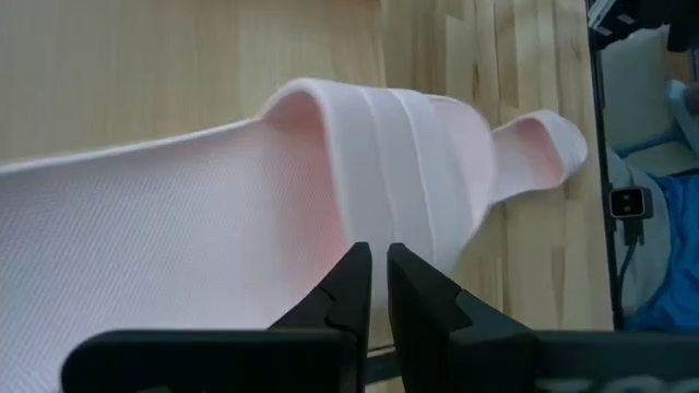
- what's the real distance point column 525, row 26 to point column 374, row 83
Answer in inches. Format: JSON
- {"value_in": 17.9}
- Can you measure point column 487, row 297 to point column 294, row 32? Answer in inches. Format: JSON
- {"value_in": 14.8}
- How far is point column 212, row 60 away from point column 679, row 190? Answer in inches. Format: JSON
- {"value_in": 44.6}
